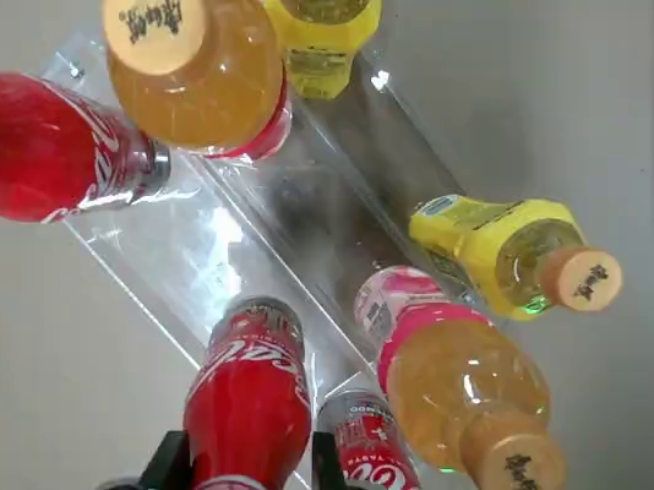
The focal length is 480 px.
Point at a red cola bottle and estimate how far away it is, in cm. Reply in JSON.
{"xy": [15, 146], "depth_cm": 13.7}
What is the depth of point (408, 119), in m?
0.402
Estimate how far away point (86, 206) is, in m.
0.184
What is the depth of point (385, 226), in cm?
42.3
